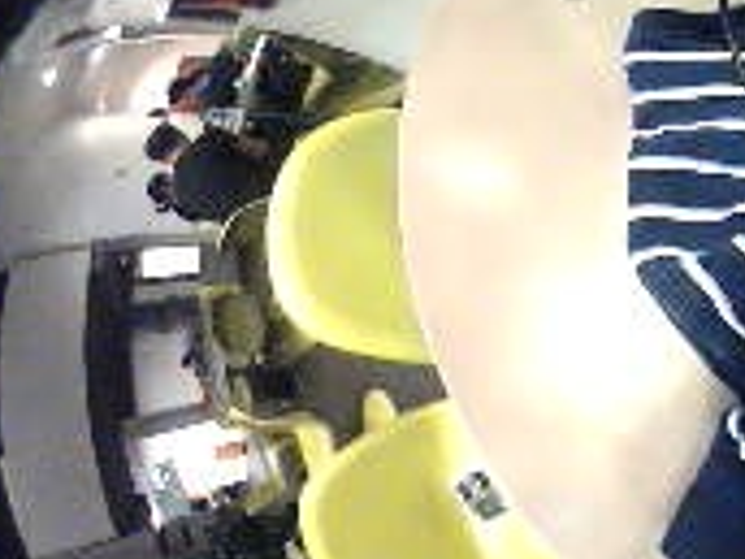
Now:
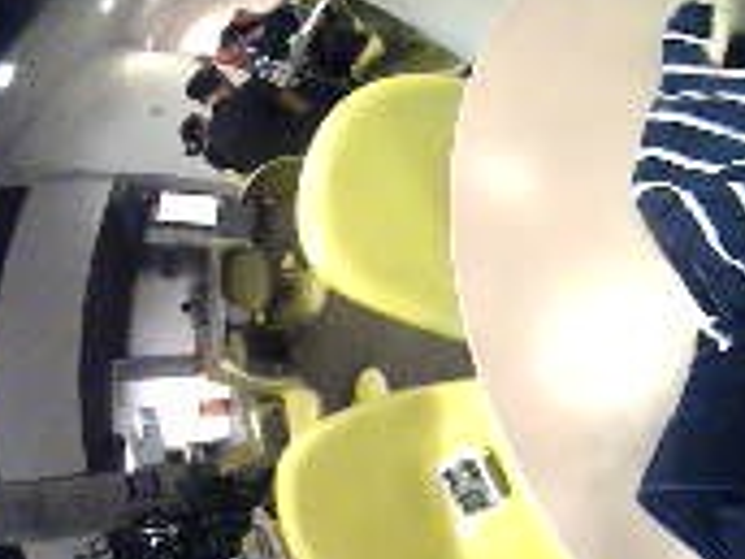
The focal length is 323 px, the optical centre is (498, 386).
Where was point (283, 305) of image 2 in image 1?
[279, 342]
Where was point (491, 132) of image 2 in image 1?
[431, 170]
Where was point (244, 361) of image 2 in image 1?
[251, 404]
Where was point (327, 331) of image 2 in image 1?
[326, 359]
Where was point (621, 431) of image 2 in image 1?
[591, 448]
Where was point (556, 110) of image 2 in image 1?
[486, 140]
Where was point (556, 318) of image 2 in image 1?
[517, 349]
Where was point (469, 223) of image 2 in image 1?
[426, 264]
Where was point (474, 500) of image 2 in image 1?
[489, 507]
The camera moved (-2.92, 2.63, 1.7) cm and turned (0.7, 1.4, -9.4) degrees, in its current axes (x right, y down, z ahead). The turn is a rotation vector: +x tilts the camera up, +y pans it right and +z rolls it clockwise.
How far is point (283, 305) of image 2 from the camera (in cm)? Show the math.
Match in image 1: (279, 342)
Lens distortion: too large to triangulate
Depth by eye ≈ 221.7 cm
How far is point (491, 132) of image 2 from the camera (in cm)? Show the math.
Match in image 1: (431, 170)
Lens distortion: too large to triangulate
Depth by eye ≈ 25.2 cm
